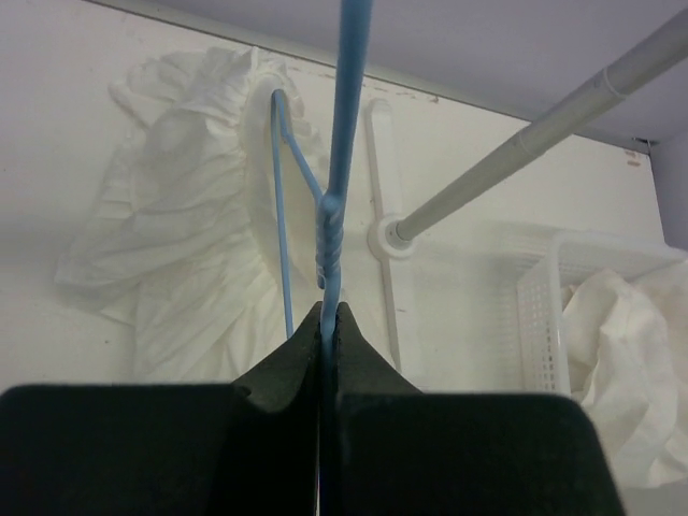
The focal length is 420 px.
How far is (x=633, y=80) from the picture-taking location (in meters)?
0.218

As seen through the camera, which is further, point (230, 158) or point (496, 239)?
point (496, 239)

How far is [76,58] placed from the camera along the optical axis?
448 millimetres

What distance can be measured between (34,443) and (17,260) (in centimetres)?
45.6

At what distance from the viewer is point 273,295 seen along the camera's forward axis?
0.457 m

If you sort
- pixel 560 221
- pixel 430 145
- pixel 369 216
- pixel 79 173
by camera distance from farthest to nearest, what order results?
1. pixel 560 221
2. pixel 430 145
3. pixel 369 216
4. pixel 79 173

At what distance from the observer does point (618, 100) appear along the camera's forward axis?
0.756 feet

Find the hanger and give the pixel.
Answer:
[333, 203]

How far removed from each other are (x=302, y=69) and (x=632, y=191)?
1.921 feet

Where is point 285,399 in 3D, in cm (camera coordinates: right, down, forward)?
(-1.1, 2.2, 6.7)

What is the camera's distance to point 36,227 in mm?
397

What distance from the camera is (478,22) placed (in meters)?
0.521

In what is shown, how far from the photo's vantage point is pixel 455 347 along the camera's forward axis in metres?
0.521

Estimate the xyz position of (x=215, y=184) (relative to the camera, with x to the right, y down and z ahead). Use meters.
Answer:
(-0.141, -0.080, 0.436)

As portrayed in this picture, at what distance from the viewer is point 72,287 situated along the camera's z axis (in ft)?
1.296

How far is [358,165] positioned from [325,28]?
18.3 cm

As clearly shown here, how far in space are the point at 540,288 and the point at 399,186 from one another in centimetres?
21.0

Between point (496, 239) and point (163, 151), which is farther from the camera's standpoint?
point (496, 239)
